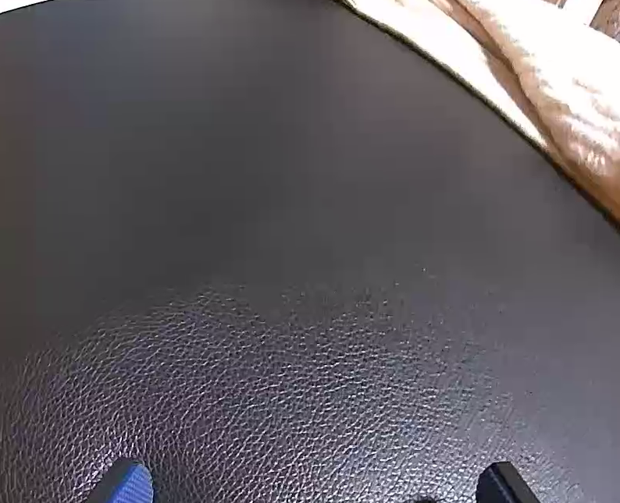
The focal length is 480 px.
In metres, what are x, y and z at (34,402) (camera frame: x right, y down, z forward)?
(-0.078, 0.040, 0.115)

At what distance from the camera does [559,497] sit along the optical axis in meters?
0.129

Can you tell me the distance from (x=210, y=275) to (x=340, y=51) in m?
0.221

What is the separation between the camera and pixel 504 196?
0.772 ft

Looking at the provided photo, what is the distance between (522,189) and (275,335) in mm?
171

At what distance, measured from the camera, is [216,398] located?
0.425 ft

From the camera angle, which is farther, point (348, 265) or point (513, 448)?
point (348, 265)

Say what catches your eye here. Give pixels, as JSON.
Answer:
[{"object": "cream knit sweater", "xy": [597, 114]}]

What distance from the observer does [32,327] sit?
0.428 ft

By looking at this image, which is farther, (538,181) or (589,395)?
(538,181)

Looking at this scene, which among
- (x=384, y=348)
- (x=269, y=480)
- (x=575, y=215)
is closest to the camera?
(x=269, y=480)

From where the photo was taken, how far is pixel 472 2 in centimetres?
40.7

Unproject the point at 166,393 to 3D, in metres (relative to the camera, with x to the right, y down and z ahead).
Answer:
(-0.041, 0.039, 0.127)

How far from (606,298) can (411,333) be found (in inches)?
4.60

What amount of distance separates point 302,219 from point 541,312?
0.106 metres

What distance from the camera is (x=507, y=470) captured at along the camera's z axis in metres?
0.096

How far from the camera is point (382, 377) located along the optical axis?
0.479 ft

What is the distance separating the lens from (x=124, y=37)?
0.280 m
